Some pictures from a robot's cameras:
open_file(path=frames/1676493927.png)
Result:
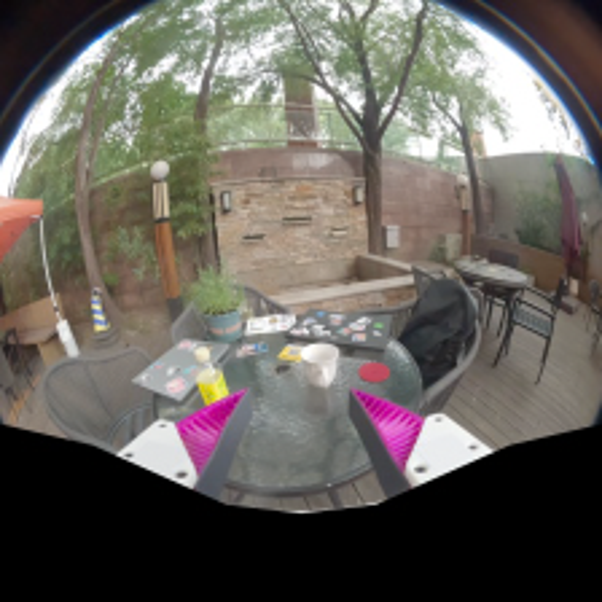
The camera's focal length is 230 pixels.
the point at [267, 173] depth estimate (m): 3.2
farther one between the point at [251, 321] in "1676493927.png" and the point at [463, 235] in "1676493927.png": point at [463, 235] in "1676493927.png"
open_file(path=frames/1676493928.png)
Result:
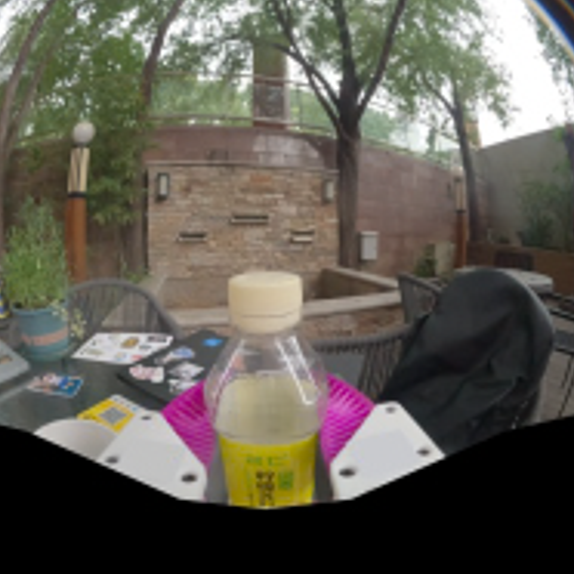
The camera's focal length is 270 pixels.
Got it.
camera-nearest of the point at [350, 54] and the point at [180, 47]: point at [180, 47]
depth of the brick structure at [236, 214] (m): 3.2
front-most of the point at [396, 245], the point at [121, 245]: point at [121, 245]
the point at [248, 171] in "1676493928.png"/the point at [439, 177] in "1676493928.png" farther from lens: point at [439, 177] in "1676493928.png"
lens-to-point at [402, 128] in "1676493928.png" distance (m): 3.8
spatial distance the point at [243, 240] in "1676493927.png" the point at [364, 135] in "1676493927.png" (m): 2.8
